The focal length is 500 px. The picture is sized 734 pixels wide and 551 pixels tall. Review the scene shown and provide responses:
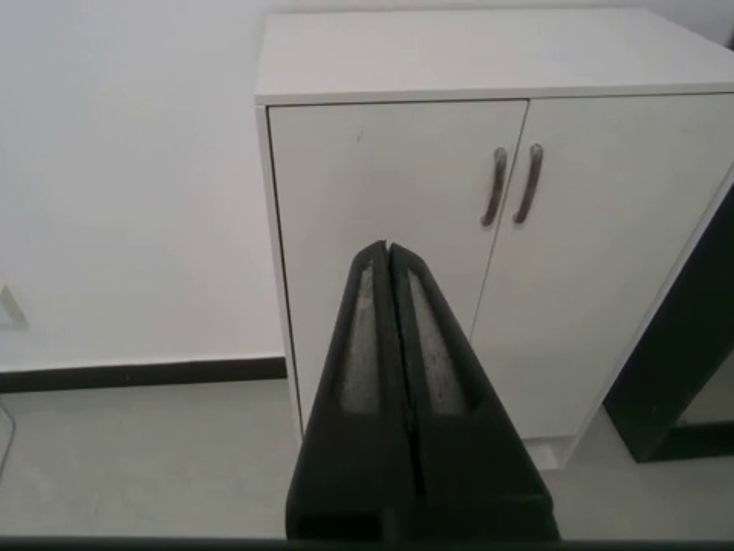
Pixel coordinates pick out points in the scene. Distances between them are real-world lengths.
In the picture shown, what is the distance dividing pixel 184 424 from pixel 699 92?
2.938 feet

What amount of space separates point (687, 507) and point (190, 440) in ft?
2.833

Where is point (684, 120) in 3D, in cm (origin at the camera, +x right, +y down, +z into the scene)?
(27.4, -13.4, 44.8)

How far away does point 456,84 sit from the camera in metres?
0.407

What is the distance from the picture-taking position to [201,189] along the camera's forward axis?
0.706 meters

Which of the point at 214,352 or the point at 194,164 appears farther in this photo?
the point at 214,352

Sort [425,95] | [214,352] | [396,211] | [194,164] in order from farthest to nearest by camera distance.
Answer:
1. [214,352]
2. [194,164]
3. [396,211]
4. [425,95]

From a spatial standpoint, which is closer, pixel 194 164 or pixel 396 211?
pixel 396 211

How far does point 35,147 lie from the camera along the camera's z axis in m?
0.643

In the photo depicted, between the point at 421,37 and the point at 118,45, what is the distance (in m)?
0.352

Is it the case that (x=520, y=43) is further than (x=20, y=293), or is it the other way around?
(x=20, y=293)

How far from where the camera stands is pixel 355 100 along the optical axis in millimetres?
391

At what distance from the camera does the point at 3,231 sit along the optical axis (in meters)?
0.719

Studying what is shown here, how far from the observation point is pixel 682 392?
76.1 cm

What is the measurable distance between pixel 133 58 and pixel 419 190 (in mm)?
392

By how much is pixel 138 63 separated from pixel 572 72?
0.479m

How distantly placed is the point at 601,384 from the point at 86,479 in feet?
2.755

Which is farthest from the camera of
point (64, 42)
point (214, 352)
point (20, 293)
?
point (214, 352)

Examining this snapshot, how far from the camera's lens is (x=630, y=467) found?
0.899 metres

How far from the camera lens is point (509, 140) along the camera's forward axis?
1.436 feet

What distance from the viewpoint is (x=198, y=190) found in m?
0.707

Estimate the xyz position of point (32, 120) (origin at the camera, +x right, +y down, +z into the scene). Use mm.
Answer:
(-422, -196, 619)

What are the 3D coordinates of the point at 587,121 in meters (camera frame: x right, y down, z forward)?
(0.187, -0.130, 0.436)
